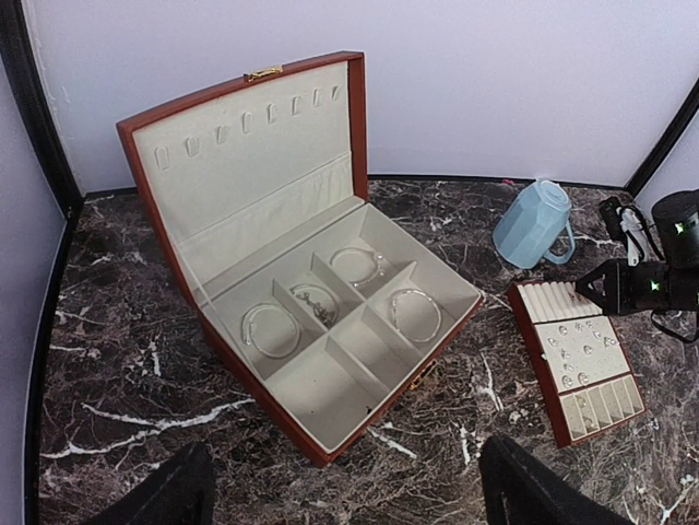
The up/down move of the end effector in its own frame that lines it up with the box at x=263, y=144 is 5.5 cm up.
The Euclidean distance from the gripper fingertips to the blue mug at x=530, y=226 is 43.9 cm.
In the gripper's forward direction, the gap from the tips to the box at x=263, y=144 measures 26.2 cm.
To line up with the box at x=263, y=144, the gripper must shift left.
